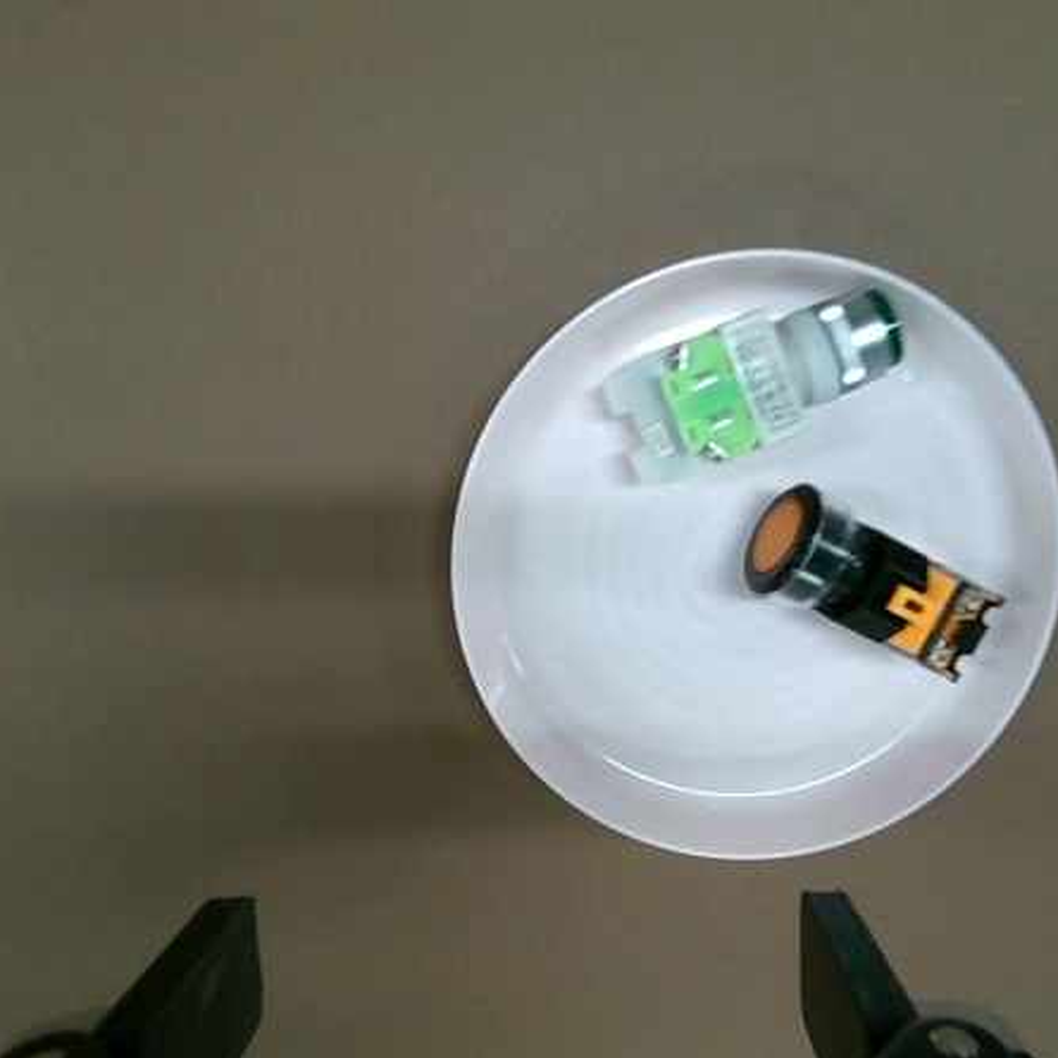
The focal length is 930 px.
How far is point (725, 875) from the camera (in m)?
0.310
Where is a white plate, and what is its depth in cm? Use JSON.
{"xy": [696, 713], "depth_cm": 29.7}
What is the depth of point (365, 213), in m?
0.268
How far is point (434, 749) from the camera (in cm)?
29.8
